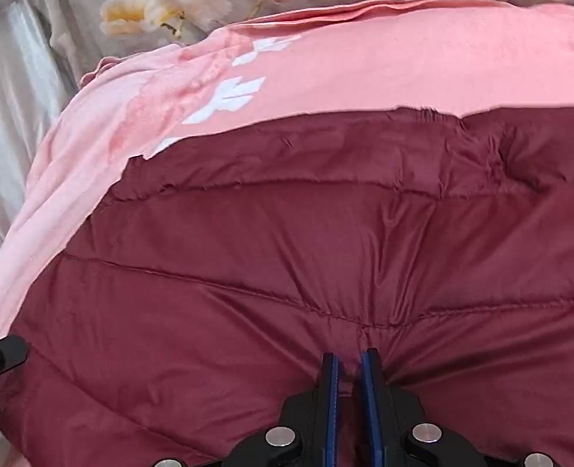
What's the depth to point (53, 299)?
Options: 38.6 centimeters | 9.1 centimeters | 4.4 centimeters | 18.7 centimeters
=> 18.7 centimeters
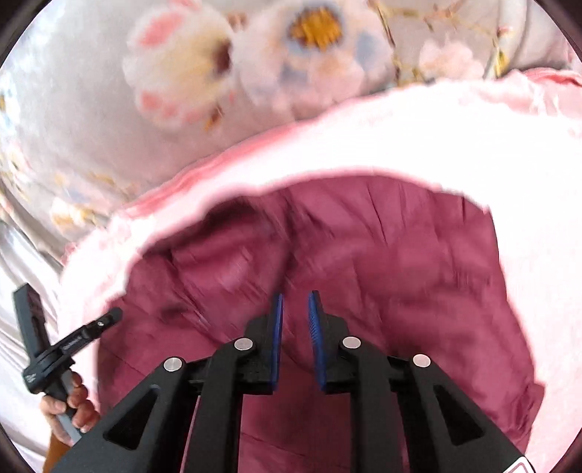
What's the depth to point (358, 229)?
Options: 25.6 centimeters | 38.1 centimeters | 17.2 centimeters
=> 17.2 centimeters
